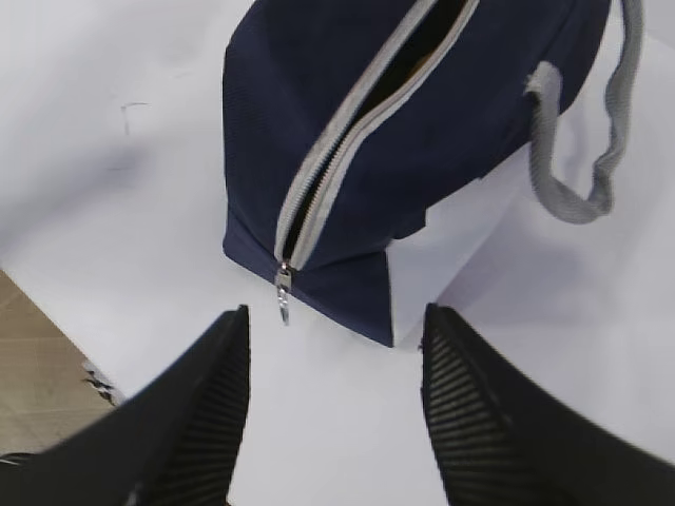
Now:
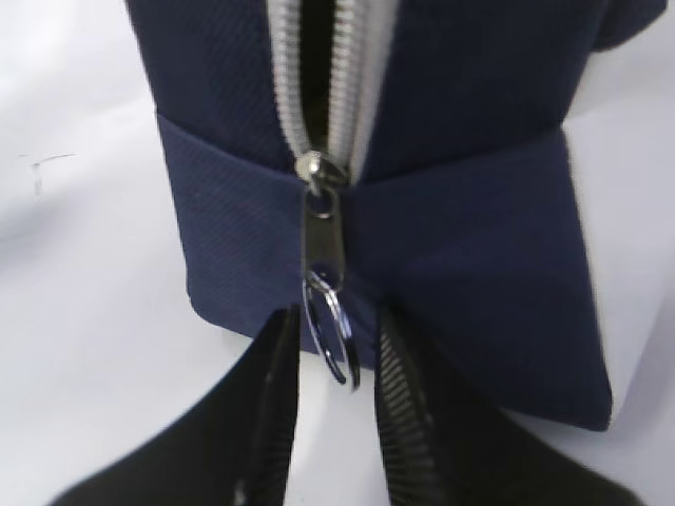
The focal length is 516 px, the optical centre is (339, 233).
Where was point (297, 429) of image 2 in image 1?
[265, 323]
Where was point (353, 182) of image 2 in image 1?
[297, 271]
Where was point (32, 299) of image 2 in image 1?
[132, 218]
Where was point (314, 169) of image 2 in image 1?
[283, 267]
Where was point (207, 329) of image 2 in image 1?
[227, 260]
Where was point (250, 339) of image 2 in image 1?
[249, 271]
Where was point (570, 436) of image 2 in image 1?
[382, 352]
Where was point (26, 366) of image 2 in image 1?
[133, 259]
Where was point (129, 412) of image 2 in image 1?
[186, 297]
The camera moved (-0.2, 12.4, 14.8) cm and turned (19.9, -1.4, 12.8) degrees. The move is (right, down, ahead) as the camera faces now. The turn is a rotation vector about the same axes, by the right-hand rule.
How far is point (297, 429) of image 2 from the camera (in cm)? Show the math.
In image 1: (265, 323)
Lens distortion: small
Corrected for the turn = (265, 323) rotated by (-19.9, 1.4, -12.8) degrees = (315, 542)
Disparity in y = 542 - 429 = 113 px
Pixels from centre = 542 - 233 = 309 px
Depth = (focal length * move down - pixels from centre * move ahead) / disparity = (516 * 12.4 - 309 * 14.8) / 113 = (6398.4 - 4573.2) / 113 = 1825.2 / 113 = 16.2 cm
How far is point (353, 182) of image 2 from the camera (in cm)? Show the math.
In image 1: (297, 271)
Lens distortion: small
Corrected for the turn = (297, 271) rotated by (-19.9, 1.4, -12.8) degrees = (338, 470)
Disparity in y = 470 - 182 = 288 px
Pixels from centre = 470 - 233 = 237 px
Depth = (focal length * move down - pixels from centre * move ahead) / disparity = (516 * 12.4 - 237 * 14.8) / 288 = (6398.4 - 3507.6) / 288 = 2890.8 / 288 = 10.0 cm
